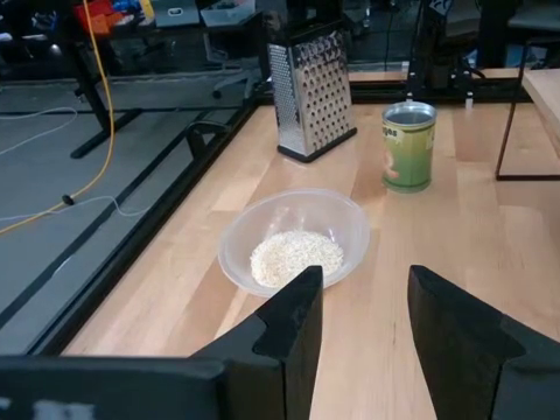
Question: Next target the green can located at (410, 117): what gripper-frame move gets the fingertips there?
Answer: right: 9.1 centimeters, then up: 0.7 centimeters, then forward: 39.8 centimeters

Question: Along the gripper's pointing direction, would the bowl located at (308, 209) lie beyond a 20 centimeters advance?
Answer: yes

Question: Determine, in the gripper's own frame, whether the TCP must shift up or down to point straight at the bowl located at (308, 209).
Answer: down

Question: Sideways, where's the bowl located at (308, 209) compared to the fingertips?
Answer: left: 3.6 centimeters

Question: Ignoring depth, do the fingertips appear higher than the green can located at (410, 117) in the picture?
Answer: no

